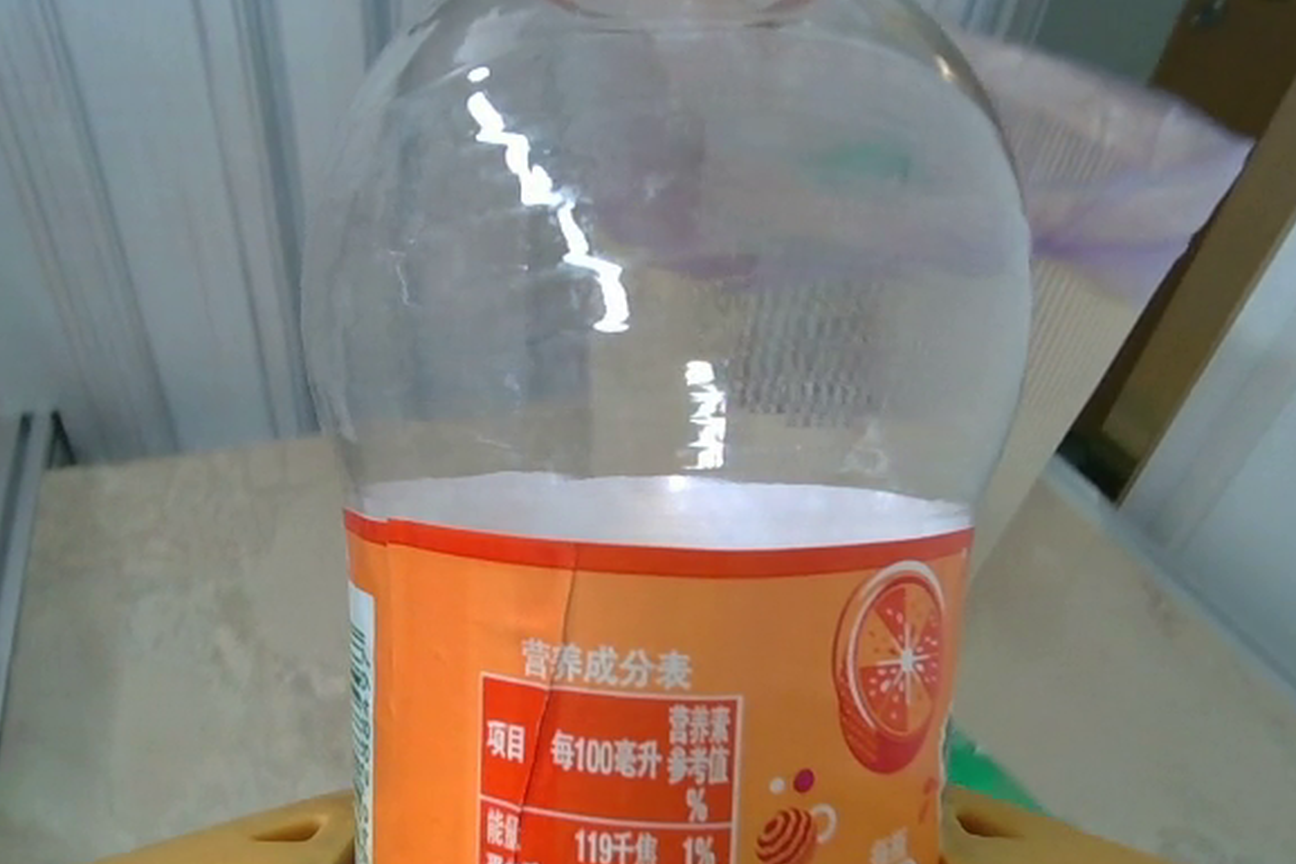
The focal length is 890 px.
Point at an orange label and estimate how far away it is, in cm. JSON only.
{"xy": [650, 768], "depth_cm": 5.2}
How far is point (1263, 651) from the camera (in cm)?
65.9
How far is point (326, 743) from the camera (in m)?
0.455
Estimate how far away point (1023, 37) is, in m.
0.687
